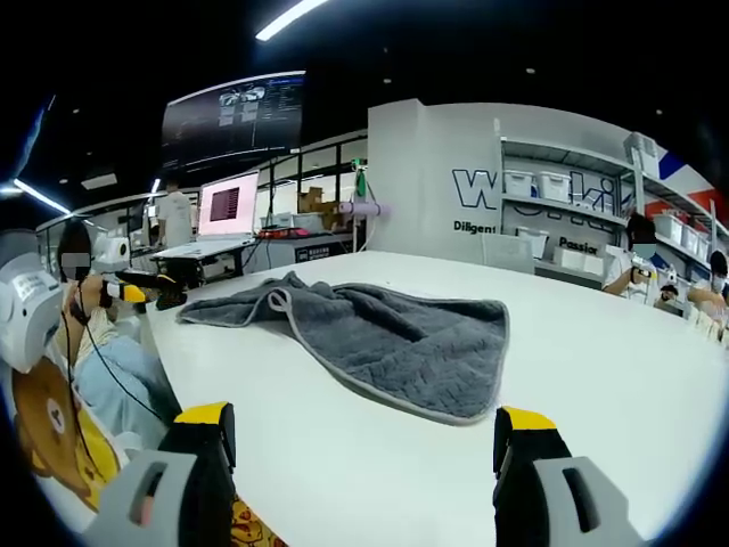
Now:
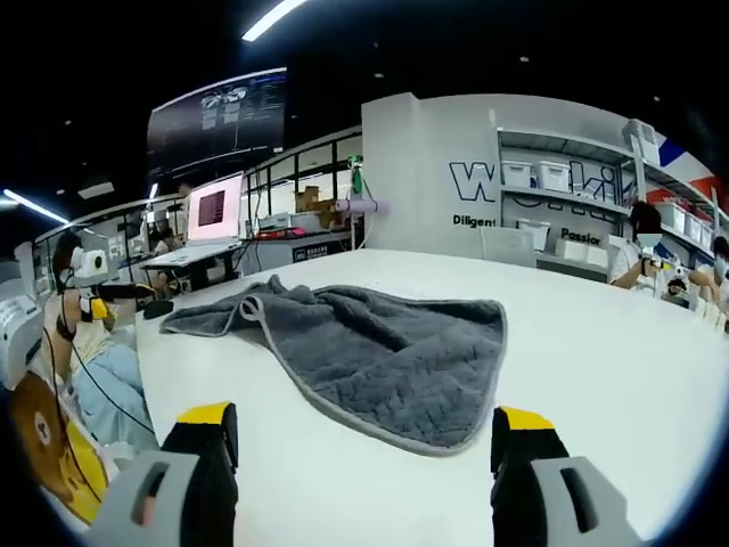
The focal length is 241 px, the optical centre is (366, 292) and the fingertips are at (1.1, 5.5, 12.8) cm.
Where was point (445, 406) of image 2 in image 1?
[462, 386]
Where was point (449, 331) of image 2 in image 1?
[459, 325]
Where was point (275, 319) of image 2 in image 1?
[300, 312]
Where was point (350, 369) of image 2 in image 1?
[376, 356]
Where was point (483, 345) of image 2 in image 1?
[490, 339]
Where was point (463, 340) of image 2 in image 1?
[472, 333]
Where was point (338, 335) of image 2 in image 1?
[360, 327]
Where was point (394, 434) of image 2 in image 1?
[421, 408]
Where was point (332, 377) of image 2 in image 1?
[361, 362]
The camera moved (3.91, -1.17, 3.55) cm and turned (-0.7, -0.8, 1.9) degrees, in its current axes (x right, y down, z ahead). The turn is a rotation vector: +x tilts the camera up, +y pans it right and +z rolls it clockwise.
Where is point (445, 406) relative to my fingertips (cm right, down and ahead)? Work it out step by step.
Same point in image 1: (462, 386)
Lens distortion: too large to triangulate
Depth by eye ≈ 21.0 cm
Right of the camera ≈ 7.9 cm
Down from the camera ≈ 11.3 cm
Offset = (right, down, depth) − fingertips = (7.9, 11.3, 21.0) − (1.1, 5.5, 12.8) = (6.8, 5.8, 8.2) cm
If I closed now, would that point be between the fingertips? no
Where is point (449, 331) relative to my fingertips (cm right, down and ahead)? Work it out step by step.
Same point in image 1: (459, 325)
Lens distortion: too large to triangulate
Depth by eye ≈ 33.1 cm
Right of the camera ≈ 12.0 cm
Down from the camera ≈ 5.6 cm
Offset = (right, down, depth) − fingertips = (12.0, 5.6, 33.1) − (1.1, 5.5, 12.8) = (10.9, 0.1, 20.3) cm
If I closed now, would that point be between the fingertips? no
